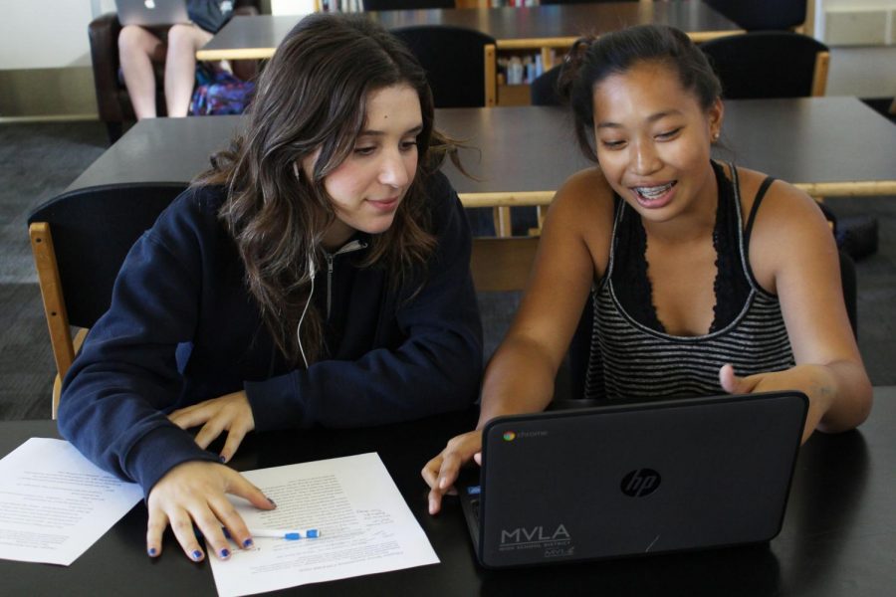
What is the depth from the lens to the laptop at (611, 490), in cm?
96.6
